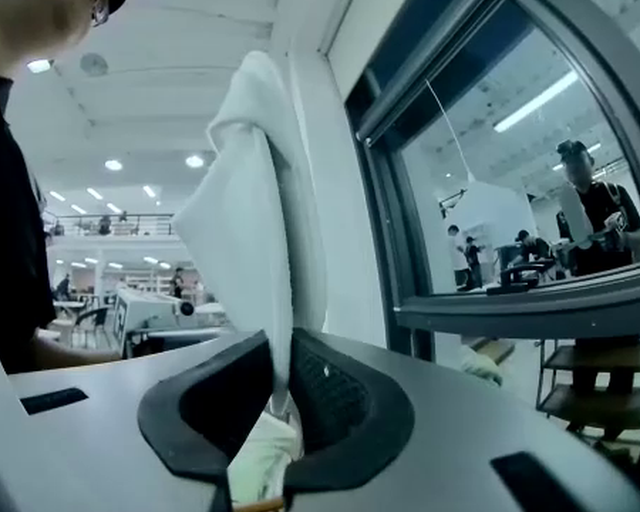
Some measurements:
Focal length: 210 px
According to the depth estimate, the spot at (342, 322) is 81.1 centimeters from the camera.
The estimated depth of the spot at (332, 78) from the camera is 100.1 centimeters.
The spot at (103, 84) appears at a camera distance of 88.4 centimeters.
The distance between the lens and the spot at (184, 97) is 139.1 centimeters.
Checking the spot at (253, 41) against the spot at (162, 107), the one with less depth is the spot at (253, 41).
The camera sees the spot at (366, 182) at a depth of 93.9 centimeters.
